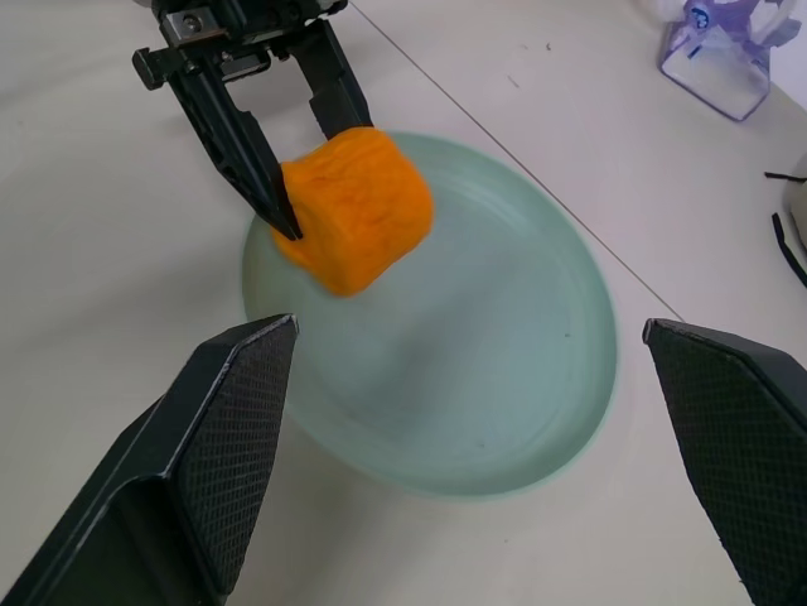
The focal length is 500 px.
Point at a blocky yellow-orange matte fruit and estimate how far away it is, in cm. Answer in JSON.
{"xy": [362, 205], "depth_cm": 20.0}
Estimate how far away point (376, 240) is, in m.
0.203
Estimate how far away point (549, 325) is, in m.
0.275
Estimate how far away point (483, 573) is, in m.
0.203
